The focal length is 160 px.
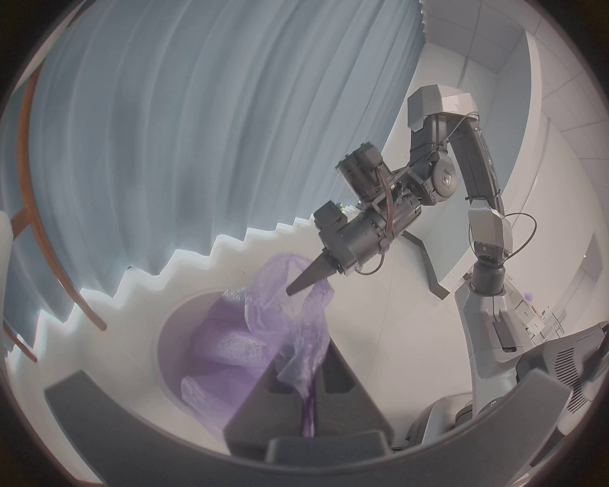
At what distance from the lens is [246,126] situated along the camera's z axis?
0.508 metres

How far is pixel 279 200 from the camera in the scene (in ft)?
2.769

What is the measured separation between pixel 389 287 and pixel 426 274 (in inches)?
27.17

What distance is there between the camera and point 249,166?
1.948ft

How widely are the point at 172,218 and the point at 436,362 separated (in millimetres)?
1261

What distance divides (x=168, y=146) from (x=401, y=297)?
1256 mm

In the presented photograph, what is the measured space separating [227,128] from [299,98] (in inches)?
15.59

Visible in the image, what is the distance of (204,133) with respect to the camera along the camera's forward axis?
1.211 ft

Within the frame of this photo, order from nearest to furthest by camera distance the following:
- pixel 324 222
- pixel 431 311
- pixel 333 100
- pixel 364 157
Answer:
pixel 364 157 < pixel 324 222 < pixel 333 100 < pixel 431 311

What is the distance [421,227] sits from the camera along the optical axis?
1857mm

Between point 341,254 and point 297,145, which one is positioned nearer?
point 341,254

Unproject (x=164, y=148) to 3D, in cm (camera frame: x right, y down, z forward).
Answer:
(-37.0, -25.5, 31.5)

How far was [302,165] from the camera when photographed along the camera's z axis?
33.66 inches

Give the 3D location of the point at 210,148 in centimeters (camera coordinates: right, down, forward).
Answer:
(-26.8, -27.6, 39.2)

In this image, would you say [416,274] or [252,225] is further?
[416,274]

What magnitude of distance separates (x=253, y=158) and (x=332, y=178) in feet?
2.544

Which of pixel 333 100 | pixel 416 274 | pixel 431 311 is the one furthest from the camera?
pixel 416 274

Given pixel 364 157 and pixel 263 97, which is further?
pixel 263 97

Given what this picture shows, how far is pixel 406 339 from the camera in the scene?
62.0 centimetres

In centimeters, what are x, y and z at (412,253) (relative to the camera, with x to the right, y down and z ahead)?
(116.2, 9.4, 157.5)

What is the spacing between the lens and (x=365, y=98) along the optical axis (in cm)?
83.8

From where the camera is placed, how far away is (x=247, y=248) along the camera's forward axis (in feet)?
2.610

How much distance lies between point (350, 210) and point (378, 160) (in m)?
1.963
